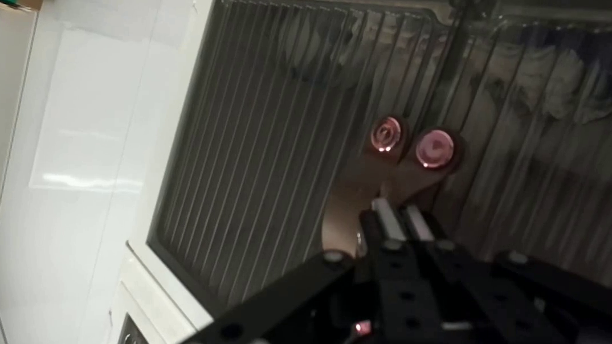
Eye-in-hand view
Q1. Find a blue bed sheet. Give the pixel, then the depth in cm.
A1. I can't find the blue bed sheet in this picture.

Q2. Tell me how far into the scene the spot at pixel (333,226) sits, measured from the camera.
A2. Approximately 17.5 cm.

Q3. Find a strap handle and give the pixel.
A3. (411,178)

